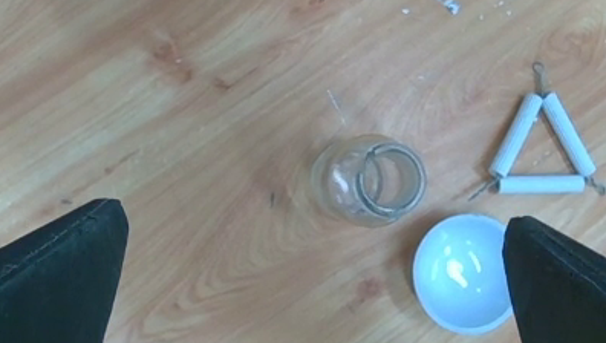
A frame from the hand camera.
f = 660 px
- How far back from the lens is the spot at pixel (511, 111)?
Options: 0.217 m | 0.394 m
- 0.394 m
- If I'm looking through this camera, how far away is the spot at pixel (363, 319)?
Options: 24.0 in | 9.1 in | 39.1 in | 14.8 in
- 14.8 in
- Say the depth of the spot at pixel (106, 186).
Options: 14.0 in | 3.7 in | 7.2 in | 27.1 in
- 14.0 in
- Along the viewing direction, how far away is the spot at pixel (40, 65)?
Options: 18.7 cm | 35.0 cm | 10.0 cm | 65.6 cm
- 35.0 cm
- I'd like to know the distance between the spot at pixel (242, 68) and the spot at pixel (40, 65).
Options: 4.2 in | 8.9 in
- 4.2 in
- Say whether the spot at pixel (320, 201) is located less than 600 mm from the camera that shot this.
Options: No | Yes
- Yes
